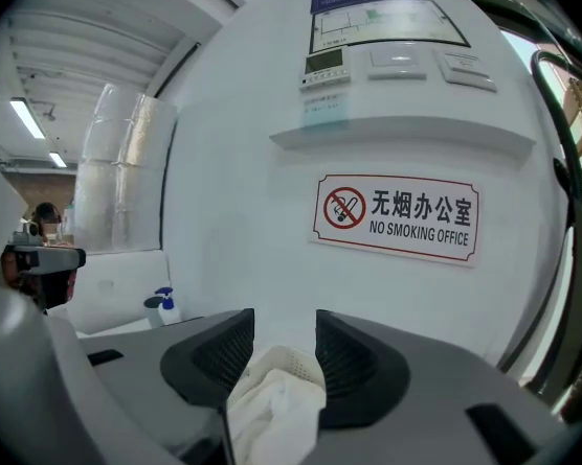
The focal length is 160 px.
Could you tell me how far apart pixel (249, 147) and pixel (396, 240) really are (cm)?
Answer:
35.3 centimetres
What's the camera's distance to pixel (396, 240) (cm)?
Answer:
20.5 centimetres
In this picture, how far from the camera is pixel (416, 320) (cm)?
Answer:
18.6 centimetres
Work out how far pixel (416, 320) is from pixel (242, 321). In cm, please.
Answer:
25.6 centimetres
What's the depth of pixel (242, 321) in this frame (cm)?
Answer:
7.9 centimetres
